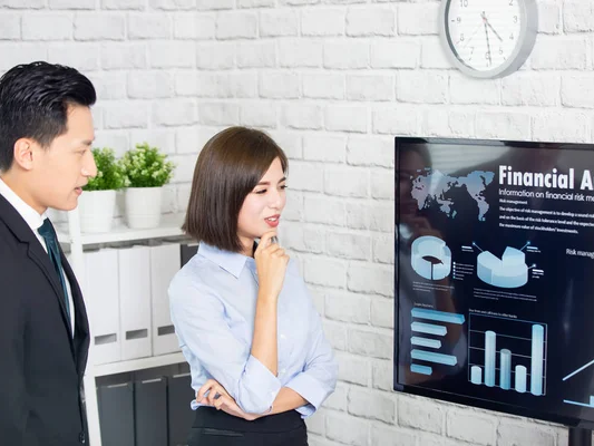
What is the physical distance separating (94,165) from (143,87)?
151cm

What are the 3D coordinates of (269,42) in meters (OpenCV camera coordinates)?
(-0.10, -0.63, 3.23)

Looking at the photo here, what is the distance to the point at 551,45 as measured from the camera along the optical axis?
243 centimetres

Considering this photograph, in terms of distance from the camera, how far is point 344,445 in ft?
10.2

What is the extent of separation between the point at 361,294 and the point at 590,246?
1.08m

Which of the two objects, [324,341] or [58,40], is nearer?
[324,341]

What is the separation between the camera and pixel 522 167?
6.93 feet

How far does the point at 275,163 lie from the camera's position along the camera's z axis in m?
2.27

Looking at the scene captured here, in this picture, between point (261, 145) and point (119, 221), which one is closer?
point (261, 145)

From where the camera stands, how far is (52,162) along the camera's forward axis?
72.6 inches

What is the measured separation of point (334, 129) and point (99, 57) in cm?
89

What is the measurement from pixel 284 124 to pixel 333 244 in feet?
1.53

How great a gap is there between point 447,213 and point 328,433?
1.21 metres

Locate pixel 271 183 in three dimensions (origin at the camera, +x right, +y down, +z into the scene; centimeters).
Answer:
(-6, -10, 225)

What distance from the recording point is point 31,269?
70.3 inches

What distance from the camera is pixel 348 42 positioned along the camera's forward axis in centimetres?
296

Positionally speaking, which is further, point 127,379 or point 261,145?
point 127,379

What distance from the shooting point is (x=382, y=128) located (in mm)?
2876

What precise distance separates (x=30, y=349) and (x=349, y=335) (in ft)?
4.74

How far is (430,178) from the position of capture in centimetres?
227

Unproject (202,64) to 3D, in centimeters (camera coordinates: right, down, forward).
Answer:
(-36, -60, 348)
